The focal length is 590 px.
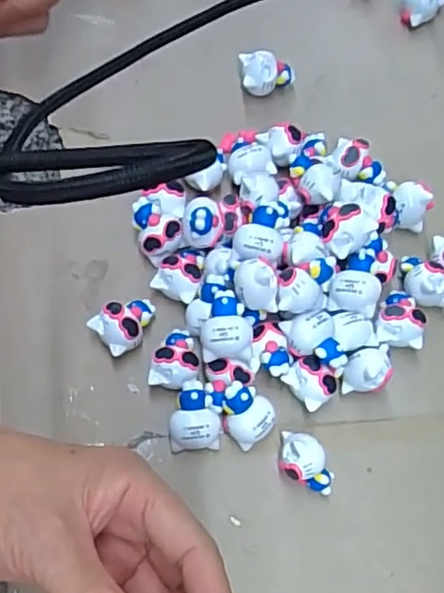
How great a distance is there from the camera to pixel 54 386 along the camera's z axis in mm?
303

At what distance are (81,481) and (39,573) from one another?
0.118ft

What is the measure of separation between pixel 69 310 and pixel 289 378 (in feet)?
0.41

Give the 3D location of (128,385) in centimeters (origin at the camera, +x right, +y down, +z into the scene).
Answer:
(-5.0, 4.9, 30.7)

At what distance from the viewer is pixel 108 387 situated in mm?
306

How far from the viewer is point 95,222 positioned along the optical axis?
341 millimetres

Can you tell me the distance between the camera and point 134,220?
0.33 meters

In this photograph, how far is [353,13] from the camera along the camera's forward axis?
1.450 feet

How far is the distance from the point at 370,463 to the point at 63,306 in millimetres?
185

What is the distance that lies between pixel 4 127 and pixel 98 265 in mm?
110

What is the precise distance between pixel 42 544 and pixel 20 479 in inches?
0.96

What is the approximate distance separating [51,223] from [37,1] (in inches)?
4.65

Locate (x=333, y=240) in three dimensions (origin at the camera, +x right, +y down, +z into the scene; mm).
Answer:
(56, -25, 317)

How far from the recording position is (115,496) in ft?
0.68

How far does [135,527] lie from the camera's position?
212mm

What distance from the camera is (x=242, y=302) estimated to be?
29.9 cm

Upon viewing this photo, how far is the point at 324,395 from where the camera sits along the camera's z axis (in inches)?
11.86

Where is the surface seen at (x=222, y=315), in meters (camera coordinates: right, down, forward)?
(-0.001, 0.012, 0.296)
